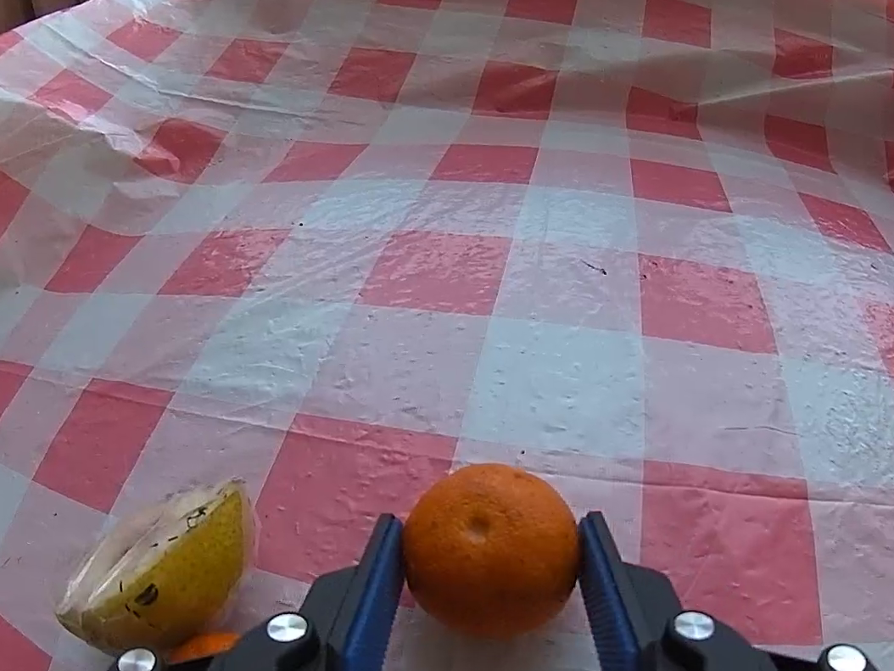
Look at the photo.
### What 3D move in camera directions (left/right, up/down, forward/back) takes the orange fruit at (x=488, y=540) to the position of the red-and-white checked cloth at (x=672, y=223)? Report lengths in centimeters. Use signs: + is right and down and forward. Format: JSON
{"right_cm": 9.1, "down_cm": -11.7, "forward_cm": 13.8}

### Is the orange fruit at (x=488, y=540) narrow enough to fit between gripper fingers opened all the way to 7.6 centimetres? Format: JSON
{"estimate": true}

